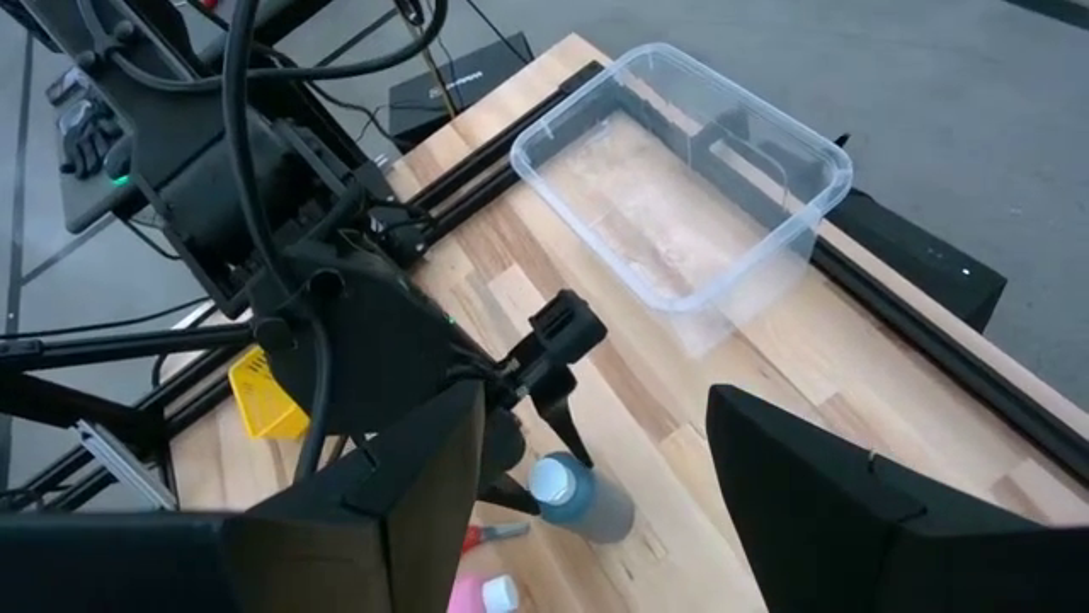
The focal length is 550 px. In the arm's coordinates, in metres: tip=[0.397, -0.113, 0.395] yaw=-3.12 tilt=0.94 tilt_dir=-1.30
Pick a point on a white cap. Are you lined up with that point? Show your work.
White cap: pixel (550, 475)
Where the gripper would land if it went straight down: (725, 580)
Error right in the image ≈ -0.093 m
Error up in the image ≈ 0.053 m
Image right, in the arm's axes = (cos(yaw), sin(yaw)) = (cos(-3.12), sin(-3.12)) = (-1.000, -0.022)
Image up, in the arm's axes = (-sin(yaw), cos(yaw)) = (0.022, -1.000)
Move = error right · image right + error up · image up = -0.093 · (-1.000, -0.022) + 0.053 · (0.022, -1.000) = (0.094, -0.051) m
New position = tip + move = (0.397, -0.113) + (0.094, -0.051) = (0.491, -0.164) m
Length of the move = √(0.094² + (-0.051)²) = 0.107 m
Lined up (within 0.02 m)? 0.107 ≥ 0.02, so no
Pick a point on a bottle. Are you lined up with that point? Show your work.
Bottle: pixel (587, 504)
Where the gripper would land if it went straight down: (725, 580)
Error right in the image ≈ -0.075 m
Error up in the image ≈ 0.039 m
Image right, in the arm's axes = (cos(yaw), sin(yaw)) = (cos(-3.12), sin(-3.12)) = (-1.000, -0.022)
Image up, in the arm's axes = (-sin(yaw), cos(yaw)) = (0.022, -1.000)
Move = error right · image right + error up · image up = -0.075 · (-1.000, -0.022) + 0.039 · (0.022, -1.000) = (0.076, -0.037) m
New position = tip + move = (0.397, -0.113) + (0.076, -0.037) = (0.473, -0.150) m
Length of the move = √(0.076² + (-0.037)²) = 0.085 m
Lined up (within 0.02 m)? 0.085 ≥ 0.02, so no
